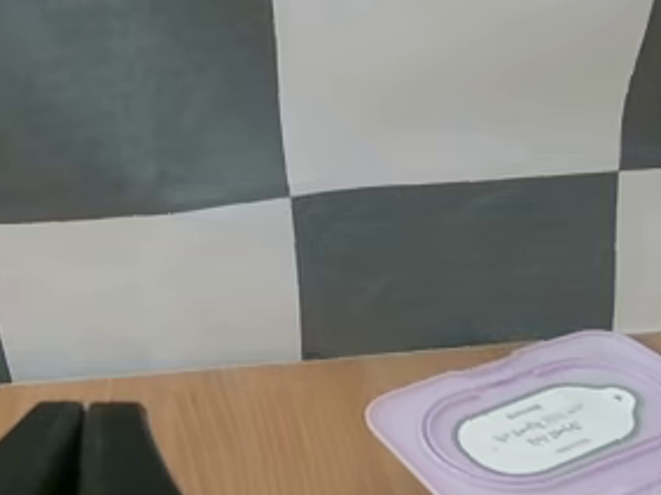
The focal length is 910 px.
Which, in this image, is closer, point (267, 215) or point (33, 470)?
point (33, 470)

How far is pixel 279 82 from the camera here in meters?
0.416

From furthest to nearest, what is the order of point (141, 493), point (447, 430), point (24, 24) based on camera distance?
point (24, 24), point (447, 430), point (141, 493)

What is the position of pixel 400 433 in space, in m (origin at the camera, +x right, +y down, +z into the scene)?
(0.022, 0.060, 0.305)

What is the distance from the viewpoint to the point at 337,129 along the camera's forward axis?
430mm

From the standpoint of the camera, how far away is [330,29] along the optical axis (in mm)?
401

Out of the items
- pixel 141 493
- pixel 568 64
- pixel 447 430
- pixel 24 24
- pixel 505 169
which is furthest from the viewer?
pixel 505 169

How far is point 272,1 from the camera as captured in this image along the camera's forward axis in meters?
0.394

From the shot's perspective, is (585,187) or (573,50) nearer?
(573,50)

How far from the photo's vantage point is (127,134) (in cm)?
41.1

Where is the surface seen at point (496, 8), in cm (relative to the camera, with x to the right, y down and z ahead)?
(6.8, -10.1, 39.2)

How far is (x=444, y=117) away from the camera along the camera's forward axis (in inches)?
16.92

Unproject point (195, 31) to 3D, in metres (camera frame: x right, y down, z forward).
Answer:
(-0.061, -0.097, 0.399)

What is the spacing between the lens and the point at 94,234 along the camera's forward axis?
43.0 cm

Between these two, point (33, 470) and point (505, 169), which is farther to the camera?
point (505, 169)

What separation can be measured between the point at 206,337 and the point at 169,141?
0.346ft

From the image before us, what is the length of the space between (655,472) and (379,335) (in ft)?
0.658

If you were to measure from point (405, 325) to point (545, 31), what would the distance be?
0.159 meters

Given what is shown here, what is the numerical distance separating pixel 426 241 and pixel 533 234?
0.052m

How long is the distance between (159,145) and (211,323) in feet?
0.317

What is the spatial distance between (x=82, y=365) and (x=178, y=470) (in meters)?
0.098

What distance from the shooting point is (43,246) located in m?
0.430

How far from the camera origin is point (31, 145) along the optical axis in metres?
0.407
